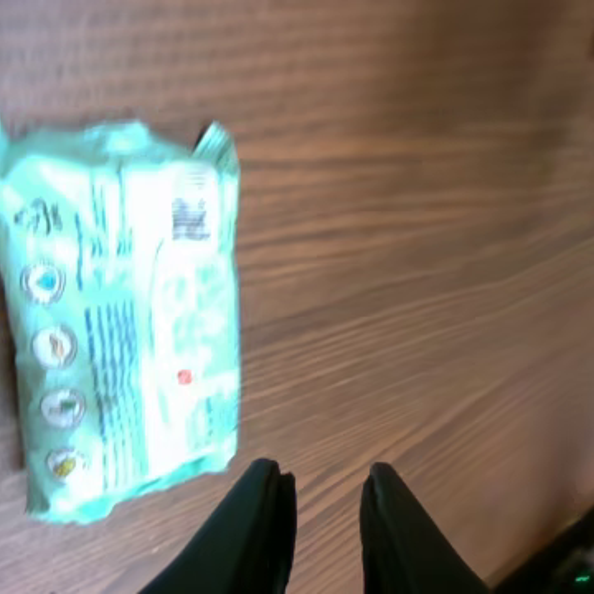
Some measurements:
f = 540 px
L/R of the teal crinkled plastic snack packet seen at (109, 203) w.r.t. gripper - left
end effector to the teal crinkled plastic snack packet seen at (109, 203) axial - 8 cm
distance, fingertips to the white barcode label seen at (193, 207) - 11 cm
